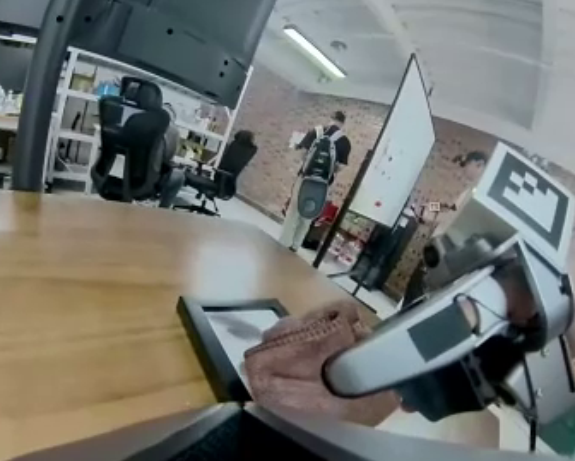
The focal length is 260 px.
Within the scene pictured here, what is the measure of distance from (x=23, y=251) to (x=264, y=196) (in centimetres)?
432.0

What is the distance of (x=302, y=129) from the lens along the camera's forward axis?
167.44 inches

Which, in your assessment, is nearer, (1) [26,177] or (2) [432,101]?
(1) [26,177]

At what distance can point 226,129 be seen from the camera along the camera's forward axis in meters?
3.160

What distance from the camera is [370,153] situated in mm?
1274

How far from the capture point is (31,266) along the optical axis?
0.153m

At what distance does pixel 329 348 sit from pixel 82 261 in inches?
9.07

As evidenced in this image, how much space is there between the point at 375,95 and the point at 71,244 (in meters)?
4.107

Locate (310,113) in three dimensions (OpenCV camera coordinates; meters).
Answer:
(0.413, -1.896, 4.187)

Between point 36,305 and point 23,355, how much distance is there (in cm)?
4.8

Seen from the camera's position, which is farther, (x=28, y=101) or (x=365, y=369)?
(x=28, y=101)

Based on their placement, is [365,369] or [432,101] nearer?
[365,369]

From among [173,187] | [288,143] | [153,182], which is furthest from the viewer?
[288,143]

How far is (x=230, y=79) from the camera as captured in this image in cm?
58.8

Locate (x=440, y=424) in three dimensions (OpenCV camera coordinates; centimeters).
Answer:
(16.6, 18.5, 20.7)

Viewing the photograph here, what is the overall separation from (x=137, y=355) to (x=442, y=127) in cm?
374.0

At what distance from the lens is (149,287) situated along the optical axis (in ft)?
0.696

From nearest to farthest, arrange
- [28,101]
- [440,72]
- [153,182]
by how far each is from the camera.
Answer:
[28,101] < [153,182] < [440,72]

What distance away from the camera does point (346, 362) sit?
0.404ft

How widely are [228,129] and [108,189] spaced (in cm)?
196.1

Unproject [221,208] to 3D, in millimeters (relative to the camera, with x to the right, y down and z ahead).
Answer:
(-948, -340, 3699)

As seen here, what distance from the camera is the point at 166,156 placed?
5.939 ft

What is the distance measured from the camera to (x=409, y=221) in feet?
9.738
